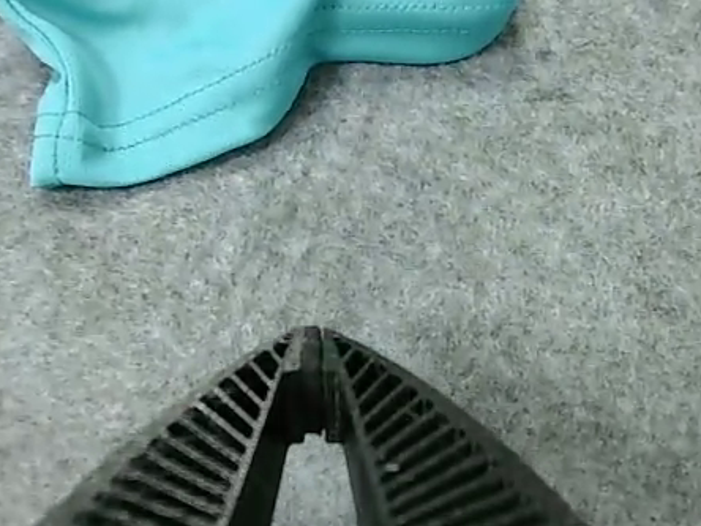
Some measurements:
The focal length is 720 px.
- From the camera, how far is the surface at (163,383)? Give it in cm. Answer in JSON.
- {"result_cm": 17.4}
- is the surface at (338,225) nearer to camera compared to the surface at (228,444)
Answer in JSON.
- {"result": false}
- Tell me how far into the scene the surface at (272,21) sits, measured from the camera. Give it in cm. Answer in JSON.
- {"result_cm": 18.5}
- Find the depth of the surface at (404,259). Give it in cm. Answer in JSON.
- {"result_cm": 17.9}
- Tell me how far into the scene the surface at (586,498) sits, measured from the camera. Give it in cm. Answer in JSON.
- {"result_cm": 15.8}
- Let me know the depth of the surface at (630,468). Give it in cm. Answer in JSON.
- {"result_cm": 15.9}
